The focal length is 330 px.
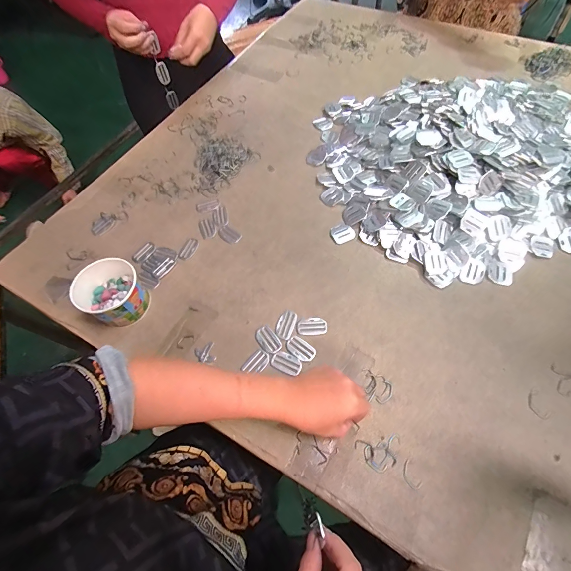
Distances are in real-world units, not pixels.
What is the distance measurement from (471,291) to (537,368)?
0.136 meters

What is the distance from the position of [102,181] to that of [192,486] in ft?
2.016

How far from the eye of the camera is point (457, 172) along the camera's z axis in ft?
1.888

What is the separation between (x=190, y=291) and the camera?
55.2cm

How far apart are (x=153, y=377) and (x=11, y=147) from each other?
1.776 meters

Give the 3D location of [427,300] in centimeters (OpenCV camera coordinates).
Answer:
(22.5, 2.4, 52.1)

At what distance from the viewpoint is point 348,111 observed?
0.761 metres

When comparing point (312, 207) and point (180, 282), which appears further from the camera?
point (312, 207)

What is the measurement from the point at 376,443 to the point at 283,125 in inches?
26.62

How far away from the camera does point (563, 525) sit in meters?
0.373

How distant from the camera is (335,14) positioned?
1.023 meters

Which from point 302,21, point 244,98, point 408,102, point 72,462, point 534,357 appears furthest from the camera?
point 302,21

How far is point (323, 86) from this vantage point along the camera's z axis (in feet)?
2.744

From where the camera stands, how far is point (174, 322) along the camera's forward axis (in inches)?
20.67

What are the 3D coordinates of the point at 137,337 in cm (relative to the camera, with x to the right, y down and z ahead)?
(-23.2, 8.2, 51.5)

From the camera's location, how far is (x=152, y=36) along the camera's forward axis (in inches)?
28.52

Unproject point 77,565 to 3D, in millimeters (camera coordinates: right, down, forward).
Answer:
(-138, 185, 217)

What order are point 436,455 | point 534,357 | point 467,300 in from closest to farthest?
point 436,455
point 534,357
point 467,300

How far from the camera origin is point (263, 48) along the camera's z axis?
0.937 meters

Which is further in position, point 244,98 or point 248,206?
point 244,98

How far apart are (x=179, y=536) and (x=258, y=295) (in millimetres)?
317

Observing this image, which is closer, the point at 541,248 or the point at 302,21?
the point at 541,248

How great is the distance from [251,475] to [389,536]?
230mm
